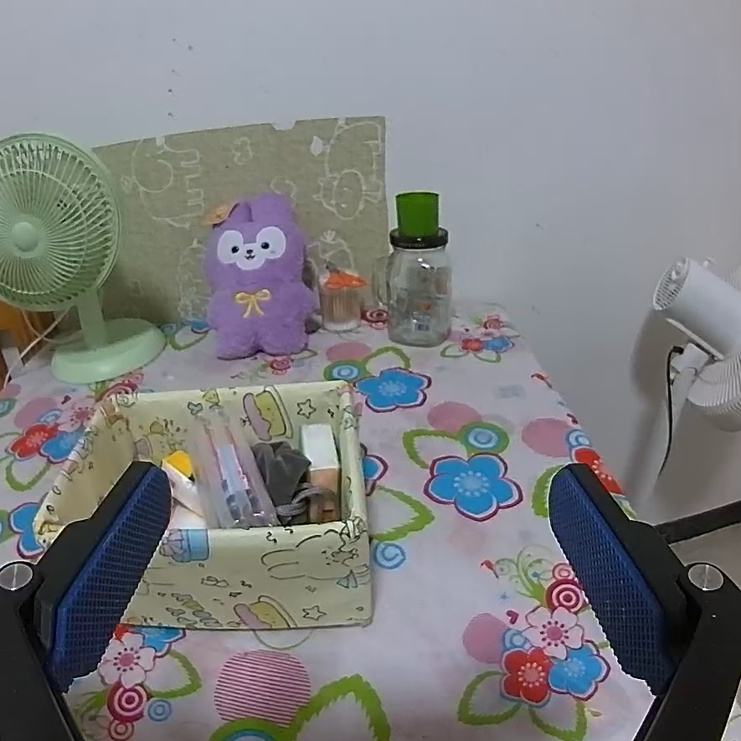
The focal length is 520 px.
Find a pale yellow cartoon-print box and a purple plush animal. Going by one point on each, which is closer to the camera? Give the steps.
Pale yellow cartoon-print box: pixel (304, 575), depth ≈ 26.1 cm
Purple plush animal: pixel (262, 303), depth ≈ 63.0 cm
Depths: 26.1 < 63.0
Closer to the camera: pale yellow cartoon-print box
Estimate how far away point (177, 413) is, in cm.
37.9
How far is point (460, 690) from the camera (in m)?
0.240
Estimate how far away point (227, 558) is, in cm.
24.9
